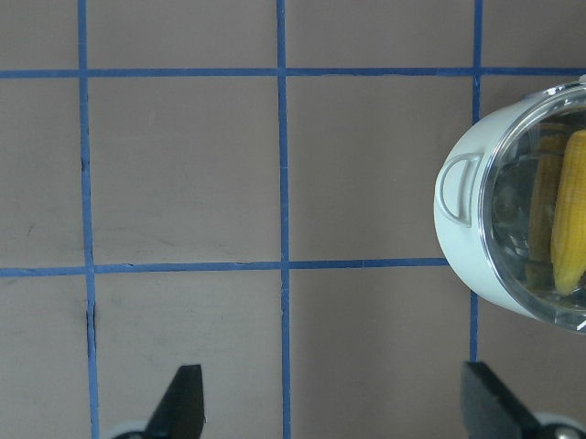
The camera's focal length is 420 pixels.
Question: How far must I translate sideways so my jaws align with the pot at 467,248? A rough figure will do. Answer in a sentence.
Answer: The side-to-side move that centers the gripper on the pot at 467,248 is 6 inches right.

